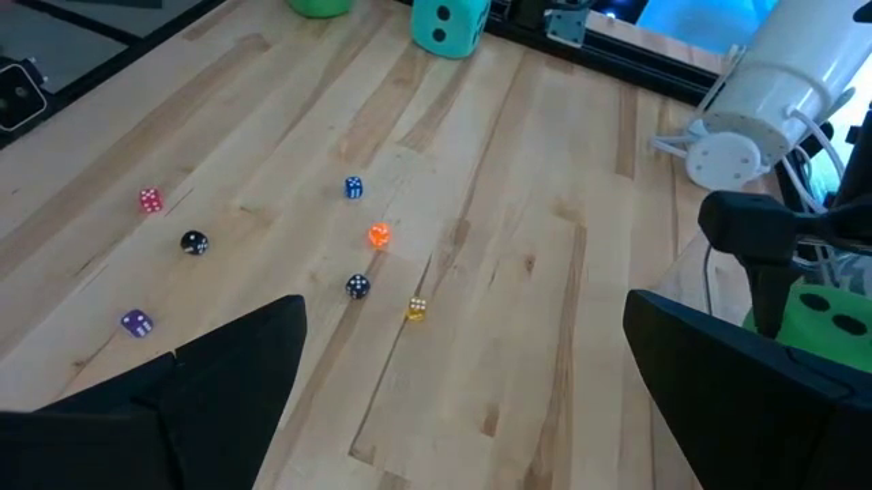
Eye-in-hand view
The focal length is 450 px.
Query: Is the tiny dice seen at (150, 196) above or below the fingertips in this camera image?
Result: In the camera image, the tiny dice seen at (150, 196) is above the fingertips.
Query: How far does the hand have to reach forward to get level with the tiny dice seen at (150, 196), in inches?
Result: Along the gripper's pointing direction, the tiny dice seen at (150, 196) lies ahead of the fingertips by 10 in.
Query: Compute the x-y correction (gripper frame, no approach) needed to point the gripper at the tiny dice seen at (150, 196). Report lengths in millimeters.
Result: The in-plane displacement from the gripper axis to the tiny dice seen at (150, 196) amounts to 235 mm to the left and 33 mm down.
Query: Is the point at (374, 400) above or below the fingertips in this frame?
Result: The point at (374, 400) appears below the fingertips in the frame.
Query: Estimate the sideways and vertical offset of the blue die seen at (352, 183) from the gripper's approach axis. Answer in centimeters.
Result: The sideways and vertical offset from the gripper's axis to the blue die seen at (352, 183) is 8 cm to the left and 3 cm down.
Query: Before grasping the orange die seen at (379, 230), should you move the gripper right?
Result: No.
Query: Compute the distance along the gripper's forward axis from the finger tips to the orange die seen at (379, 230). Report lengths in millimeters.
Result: In the pointing direction, the distance still to close between the jaws and the orange die seen at (379, 230) is 253 mm.
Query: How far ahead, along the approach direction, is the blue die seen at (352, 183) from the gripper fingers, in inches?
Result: In the gripper's forward direction, the gap from the tips to the blue die seen at (352, 183) measures 11 in.
